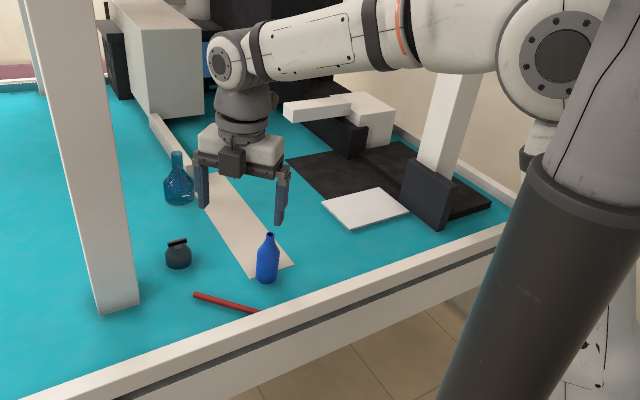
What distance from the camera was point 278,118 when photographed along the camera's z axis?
158.6 centimetres

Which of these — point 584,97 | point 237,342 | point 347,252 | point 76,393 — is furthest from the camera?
point 347,252

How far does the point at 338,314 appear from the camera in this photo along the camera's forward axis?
34.84 inches

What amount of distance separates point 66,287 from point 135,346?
20.5 centimetres

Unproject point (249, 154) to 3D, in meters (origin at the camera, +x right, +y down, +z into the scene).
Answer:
(-0.094, -0.061, 0.598)

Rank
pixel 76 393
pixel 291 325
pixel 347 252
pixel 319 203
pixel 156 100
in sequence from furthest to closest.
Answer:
pixel 156 100, pixel 319 203, pixel 347 252, pixel 291 325, pixel 76 393

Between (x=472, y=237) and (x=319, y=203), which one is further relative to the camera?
(x=319, y=203)

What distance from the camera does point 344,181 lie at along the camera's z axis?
1.260 meters

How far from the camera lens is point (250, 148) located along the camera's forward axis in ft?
1.944

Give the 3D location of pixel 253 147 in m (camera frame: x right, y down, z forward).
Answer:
(-0.088, -0.069, 0.592)

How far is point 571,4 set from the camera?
0.932ft

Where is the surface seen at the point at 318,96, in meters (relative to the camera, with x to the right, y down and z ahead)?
(-0.005, -0.352, 1.523)

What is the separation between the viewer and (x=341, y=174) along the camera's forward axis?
1.292 meters

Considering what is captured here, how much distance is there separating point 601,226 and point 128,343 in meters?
0.751

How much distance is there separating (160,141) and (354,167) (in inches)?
22.99

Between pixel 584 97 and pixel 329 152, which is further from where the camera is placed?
pixel 329 152

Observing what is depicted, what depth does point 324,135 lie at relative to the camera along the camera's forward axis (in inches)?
57.19

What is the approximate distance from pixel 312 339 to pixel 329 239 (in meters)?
0.244

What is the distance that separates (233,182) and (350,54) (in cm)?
82.3

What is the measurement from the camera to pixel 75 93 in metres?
0.580

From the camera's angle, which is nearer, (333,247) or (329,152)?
(333,247)

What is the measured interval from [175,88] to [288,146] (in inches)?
15.37

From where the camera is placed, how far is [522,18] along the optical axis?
30.6cm
